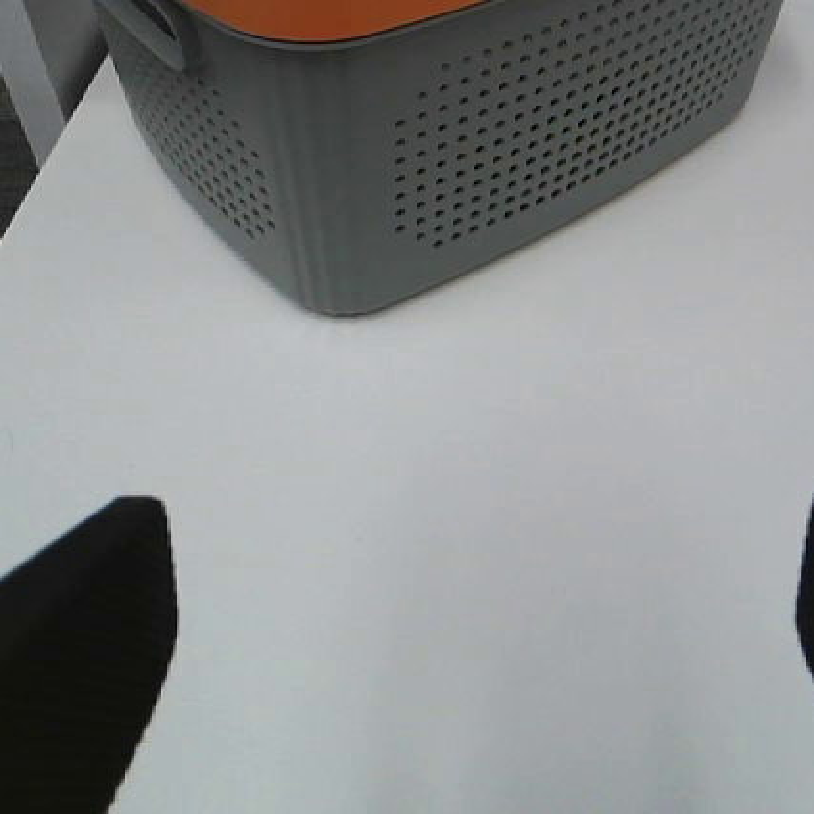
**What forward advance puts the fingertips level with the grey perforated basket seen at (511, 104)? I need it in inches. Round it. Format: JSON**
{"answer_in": 13}

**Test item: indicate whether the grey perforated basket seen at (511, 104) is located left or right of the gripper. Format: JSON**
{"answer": "right"}

